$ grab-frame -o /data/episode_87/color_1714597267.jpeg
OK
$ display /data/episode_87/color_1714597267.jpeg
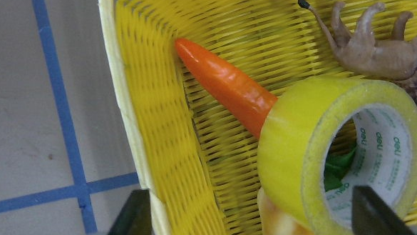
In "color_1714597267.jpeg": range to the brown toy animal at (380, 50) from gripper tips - 0.151 metres
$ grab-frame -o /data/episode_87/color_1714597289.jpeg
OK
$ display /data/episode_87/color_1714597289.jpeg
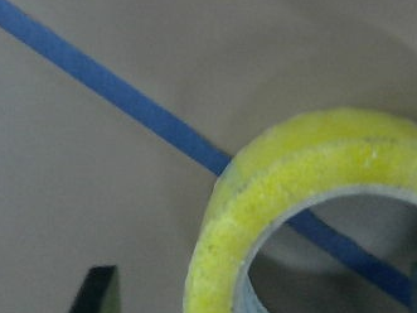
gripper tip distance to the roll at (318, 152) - 0.041 metres
